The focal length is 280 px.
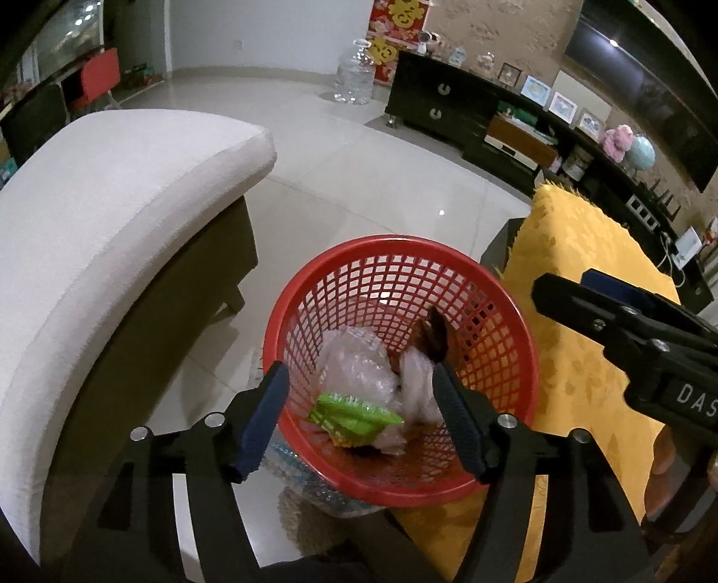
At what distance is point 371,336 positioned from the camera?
306 millimetres

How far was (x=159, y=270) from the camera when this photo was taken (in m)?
0.27

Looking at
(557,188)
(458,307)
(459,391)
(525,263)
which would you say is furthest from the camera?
(557,188)

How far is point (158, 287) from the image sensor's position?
0.28m

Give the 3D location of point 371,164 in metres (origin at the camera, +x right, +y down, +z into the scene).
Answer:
(0.048, -0.529, 1.010)

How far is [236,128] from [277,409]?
356mm

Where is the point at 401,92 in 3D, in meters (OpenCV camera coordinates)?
(0.204, -0.982, 1.047)

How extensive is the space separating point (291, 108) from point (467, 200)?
43.15 inches

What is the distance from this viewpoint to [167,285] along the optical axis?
29.4 cm

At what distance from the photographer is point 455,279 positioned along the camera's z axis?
248 mm

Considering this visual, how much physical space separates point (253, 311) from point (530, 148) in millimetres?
1358

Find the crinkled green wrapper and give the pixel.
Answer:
(355, 415)

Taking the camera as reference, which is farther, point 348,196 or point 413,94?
point 413,94

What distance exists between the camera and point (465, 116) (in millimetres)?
1018

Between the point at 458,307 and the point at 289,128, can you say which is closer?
the point at 458,307

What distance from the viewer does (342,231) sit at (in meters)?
0.79

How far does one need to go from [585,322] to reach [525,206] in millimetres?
1278

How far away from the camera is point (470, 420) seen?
7.5 cm
